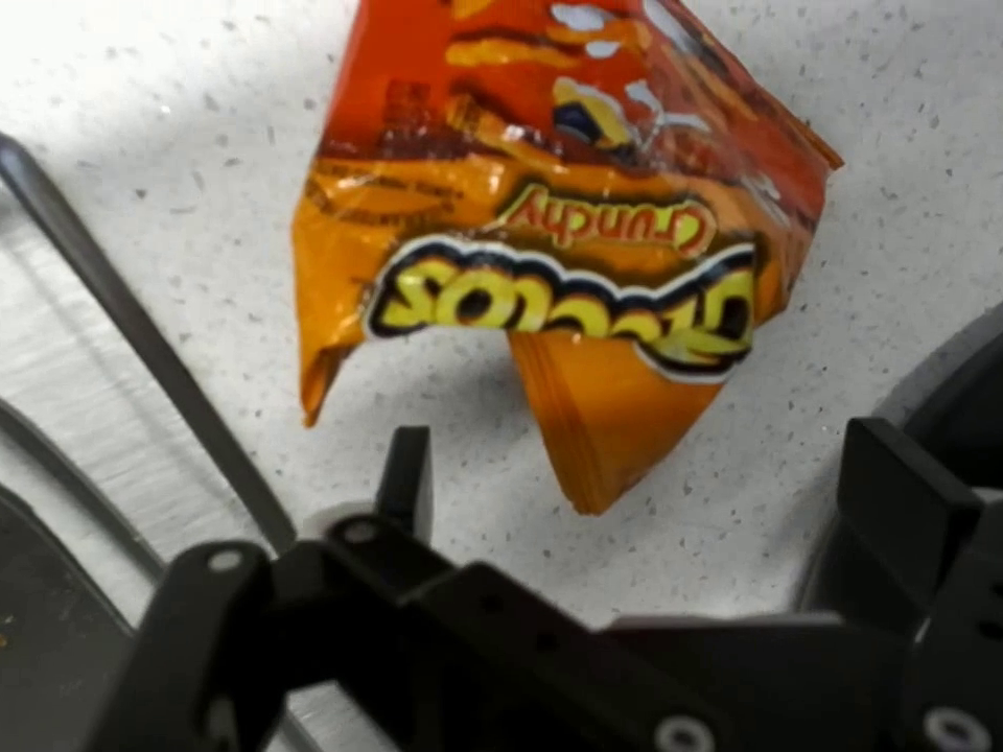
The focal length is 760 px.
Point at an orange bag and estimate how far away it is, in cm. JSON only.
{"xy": [563, 196], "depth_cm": 12.5}
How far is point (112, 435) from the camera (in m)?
0.178
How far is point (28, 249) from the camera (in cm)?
15.7
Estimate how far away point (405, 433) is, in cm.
15.0
